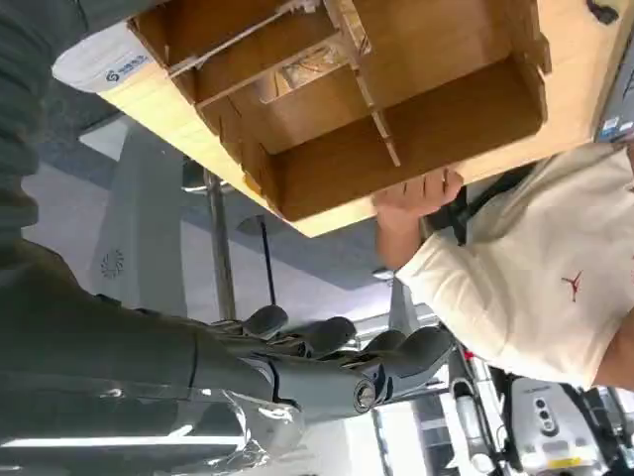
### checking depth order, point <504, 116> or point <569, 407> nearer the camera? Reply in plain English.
Point <504, 116>, I think.

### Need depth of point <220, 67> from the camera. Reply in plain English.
Around 261 millimeters.

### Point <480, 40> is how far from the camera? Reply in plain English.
Close to 282 millimeters.

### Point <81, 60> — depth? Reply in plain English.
290 millimeters, roughly.

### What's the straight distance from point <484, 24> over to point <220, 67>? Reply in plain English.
They're about 171 millimeters apart.

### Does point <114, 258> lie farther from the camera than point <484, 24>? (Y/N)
Y

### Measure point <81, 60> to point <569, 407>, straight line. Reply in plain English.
My estimate is 1836 millimeters.

